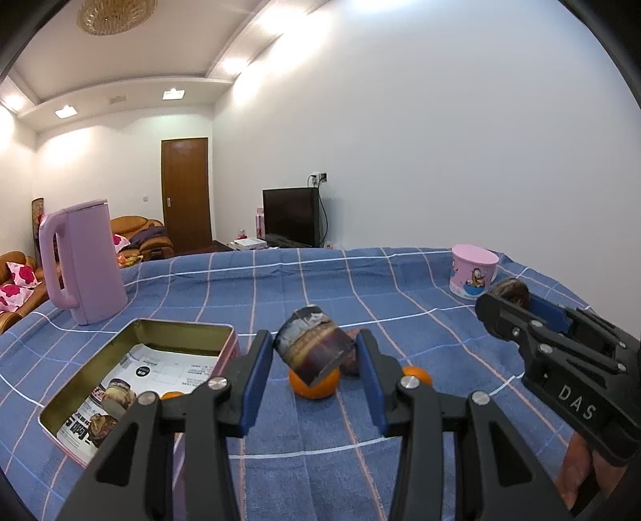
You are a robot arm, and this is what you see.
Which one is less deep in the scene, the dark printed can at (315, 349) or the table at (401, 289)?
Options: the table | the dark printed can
the dark printed can
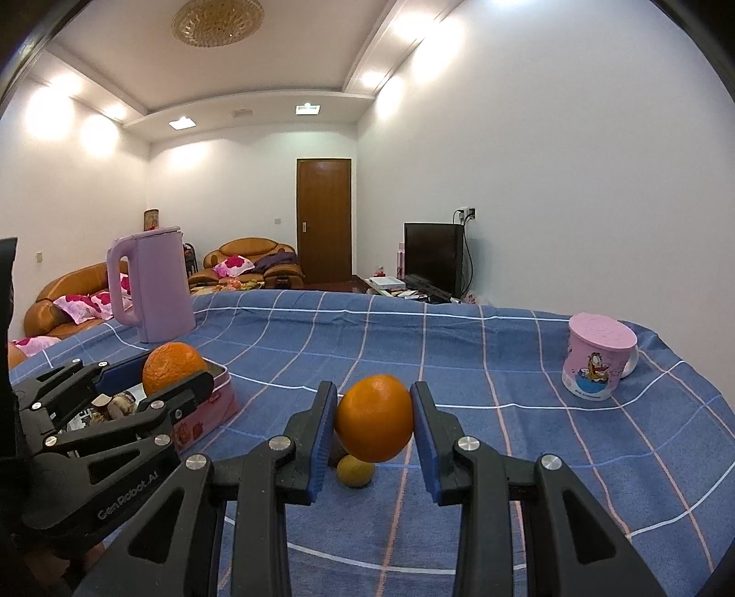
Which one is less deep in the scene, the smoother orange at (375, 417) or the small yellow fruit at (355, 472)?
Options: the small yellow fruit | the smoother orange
the smoother orange
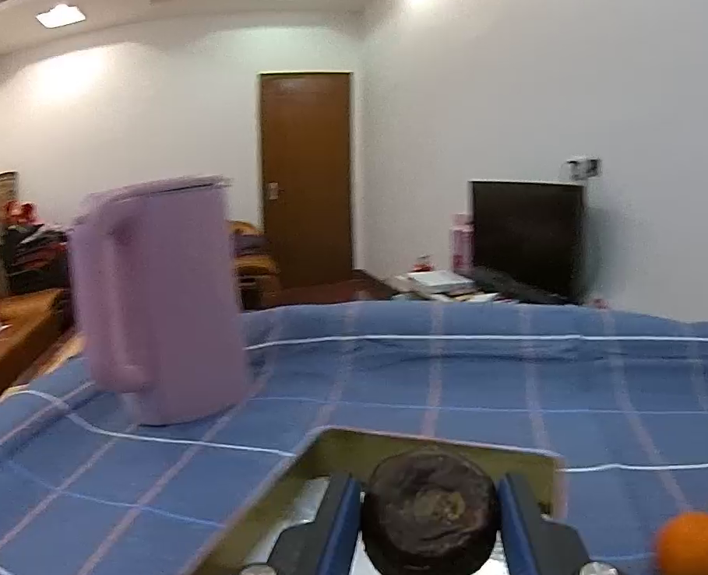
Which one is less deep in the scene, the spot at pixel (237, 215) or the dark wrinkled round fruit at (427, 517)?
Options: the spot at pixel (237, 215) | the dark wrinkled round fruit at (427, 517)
the dark wrinkled round fruit at (427, 517)
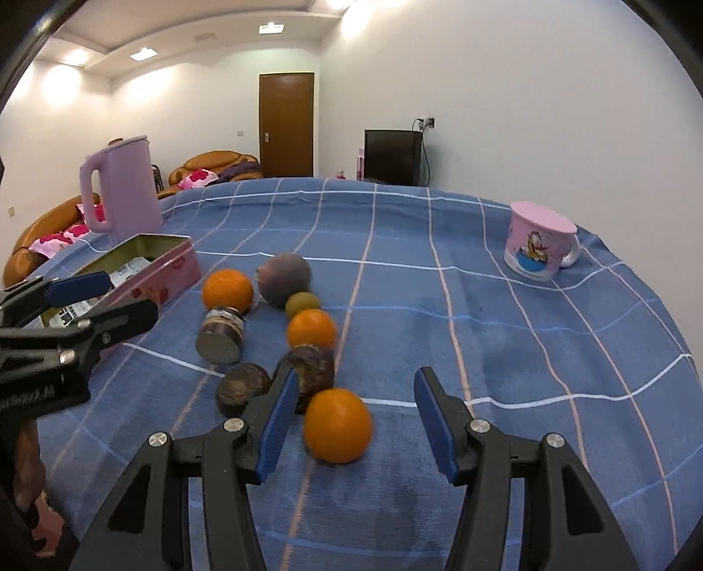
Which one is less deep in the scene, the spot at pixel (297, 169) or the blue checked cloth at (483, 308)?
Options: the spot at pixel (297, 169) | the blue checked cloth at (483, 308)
the blue checked cloth at (483, 308)
